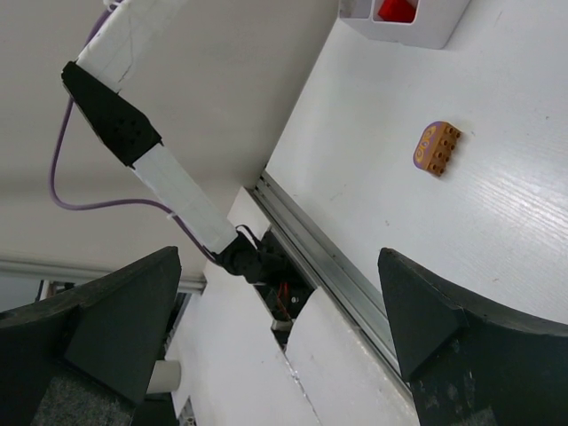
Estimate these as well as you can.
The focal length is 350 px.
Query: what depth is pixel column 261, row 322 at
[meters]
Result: Pixel column 261, row 322 sits about 0.694 m away.
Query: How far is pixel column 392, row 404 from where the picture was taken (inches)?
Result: About 16.6 in.
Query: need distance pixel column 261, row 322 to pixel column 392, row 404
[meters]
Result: About 0.328 m.
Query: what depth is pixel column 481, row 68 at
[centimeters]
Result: Pixel column 481, row 68 sits about 43.5 cm away.
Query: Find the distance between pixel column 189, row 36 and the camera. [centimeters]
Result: 67.9 cm.
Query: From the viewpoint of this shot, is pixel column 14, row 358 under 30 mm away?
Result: no
